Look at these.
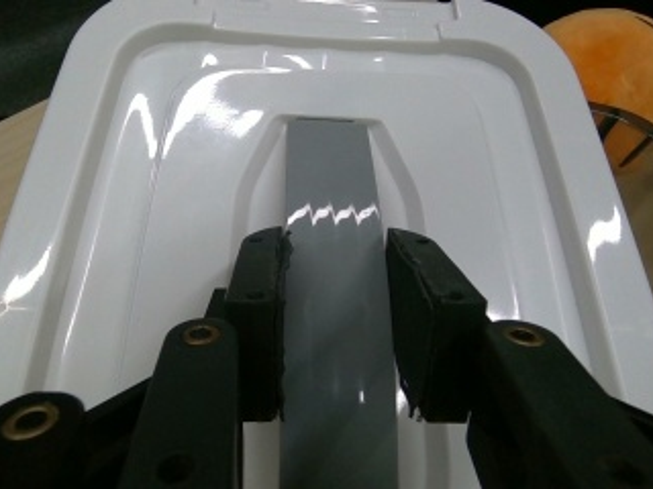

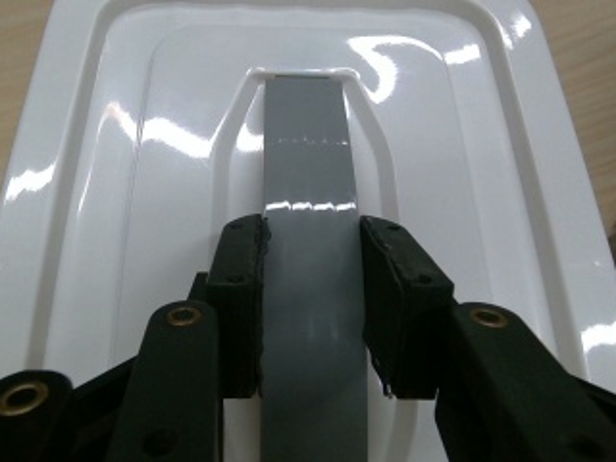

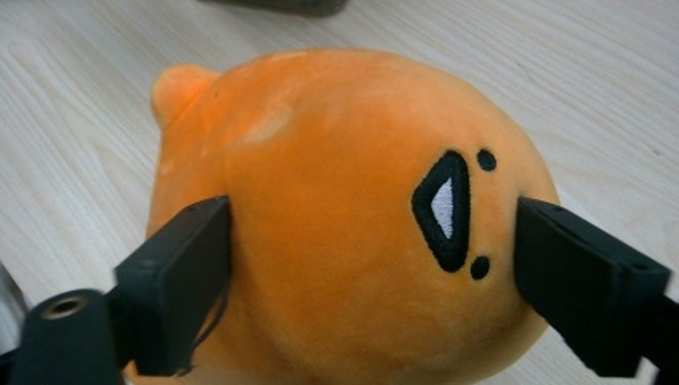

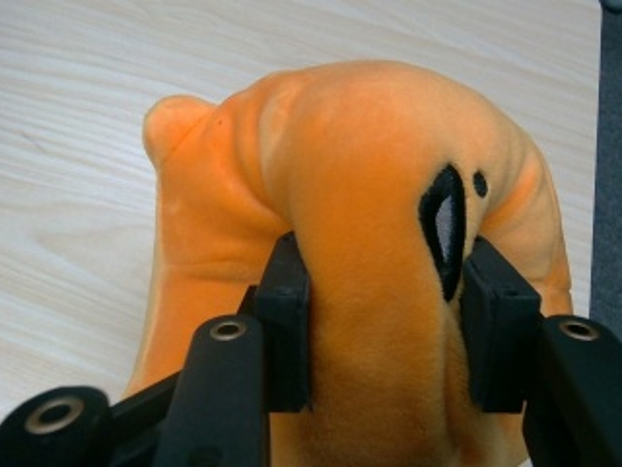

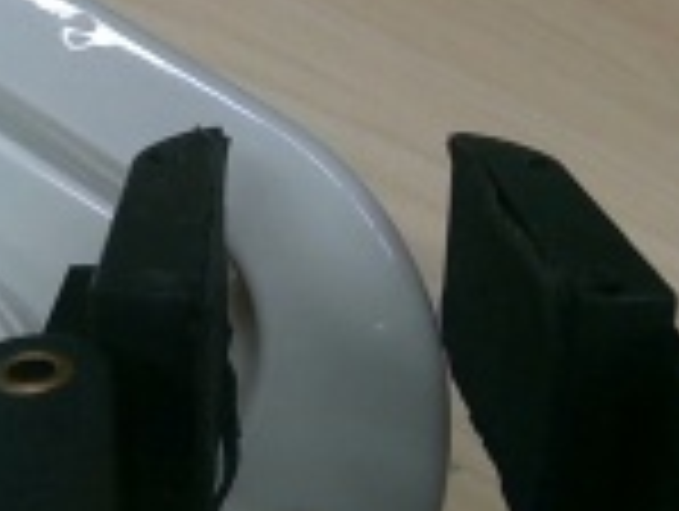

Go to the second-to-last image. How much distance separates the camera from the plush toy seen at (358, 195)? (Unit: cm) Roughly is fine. about 8cm
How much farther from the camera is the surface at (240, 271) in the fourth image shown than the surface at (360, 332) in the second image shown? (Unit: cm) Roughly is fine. 2cm
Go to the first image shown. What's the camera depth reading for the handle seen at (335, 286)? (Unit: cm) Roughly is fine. about 10cm
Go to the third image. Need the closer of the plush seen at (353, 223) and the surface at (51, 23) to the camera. the plush seen at (353, 223)
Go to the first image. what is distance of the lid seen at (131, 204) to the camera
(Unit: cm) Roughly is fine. about 12cm
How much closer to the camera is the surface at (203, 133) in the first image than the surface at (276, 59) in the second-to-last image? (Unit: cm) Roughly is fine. 16cm
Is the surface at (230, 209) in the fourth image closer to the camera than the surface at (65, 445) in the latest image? no
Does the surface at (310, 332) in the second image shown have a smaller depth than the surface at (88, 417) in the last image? no
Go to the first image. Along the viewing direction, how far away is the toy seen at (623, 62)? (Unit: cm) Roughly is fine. about 33cm
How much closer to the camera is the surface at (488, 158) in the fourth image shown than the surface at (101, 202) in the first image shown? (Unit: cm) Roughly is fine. 3cm
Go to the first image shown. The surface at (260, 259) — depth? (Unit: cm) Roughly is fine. about 9cm
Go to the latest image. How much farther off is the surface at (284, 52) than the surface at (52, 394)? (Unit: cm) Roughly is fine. about 20cm
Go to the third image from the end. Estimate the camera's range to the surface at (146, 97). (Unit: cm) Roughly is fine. about 21cm
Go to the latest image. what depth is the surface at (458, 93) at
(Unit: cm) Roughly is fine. about 27cm
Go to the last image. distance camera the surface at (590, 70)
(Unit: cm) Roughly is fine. about 28cm
